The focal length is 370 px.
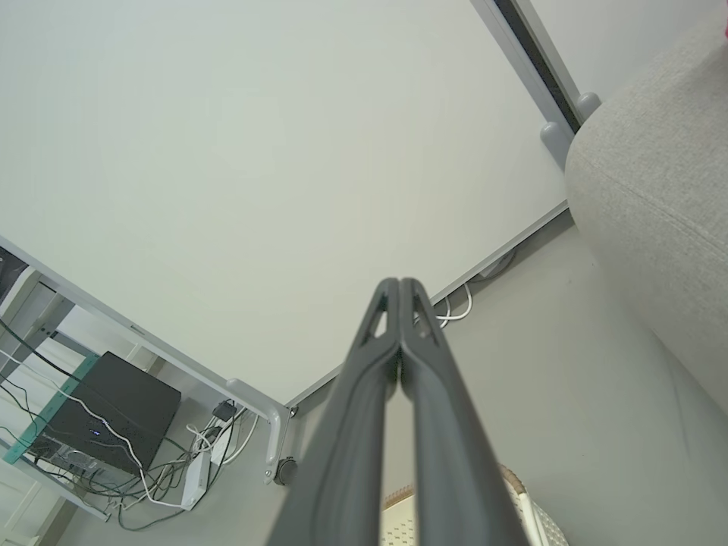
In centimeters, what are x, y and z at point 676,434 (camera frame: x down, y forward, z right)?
(20.6, 42.2, 39.6)

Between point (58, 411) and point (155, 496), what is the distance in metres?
0.540

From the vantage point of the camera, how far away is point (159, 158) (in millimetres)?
715

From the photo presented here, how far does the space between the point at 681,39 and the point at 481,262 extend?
53.6cm

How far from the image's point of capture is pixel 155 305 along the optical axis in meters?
0.894

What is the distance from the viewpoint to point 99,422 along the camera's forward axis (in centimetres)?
172.5

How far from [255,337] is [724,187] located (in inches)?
35.90

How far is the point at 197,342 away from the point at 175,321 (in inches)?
2.90

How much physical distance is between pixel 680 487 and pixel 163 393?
238.9 cm

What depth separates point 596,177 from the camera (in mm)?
338

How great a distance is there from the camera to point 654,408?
458 millimetres

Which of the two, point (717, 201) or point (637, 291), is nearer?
point (717, 201)

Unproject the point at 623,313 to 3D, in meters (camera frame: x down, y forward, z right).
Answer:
(0.068, 0.575, 0.433)

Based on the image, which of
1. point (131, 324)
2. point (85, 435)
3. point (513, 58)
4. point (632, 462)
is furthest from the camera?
point (85, 435)

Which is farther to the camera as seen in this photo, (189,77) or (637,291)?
(189,77)

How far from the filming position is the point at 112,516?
178.0 centimetres

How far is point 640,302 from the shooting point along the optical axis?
34.1cm

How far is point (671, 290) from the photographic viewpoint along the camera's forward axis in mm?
250

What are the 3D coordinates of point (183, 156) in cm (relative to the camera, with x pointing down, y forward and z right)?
(-21.5, 71.2, -33.2)

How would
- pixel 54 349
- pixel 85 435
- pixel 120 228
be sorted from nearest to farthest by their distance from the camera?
1. pixel 120 228
2. pixel 85 435
3. pixel 54 349

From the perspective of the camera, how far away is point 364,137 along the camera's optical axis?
2.252ft

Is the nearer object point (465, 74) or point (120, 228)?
point (465, 74)

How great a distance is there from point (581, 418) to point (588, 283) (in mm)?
267
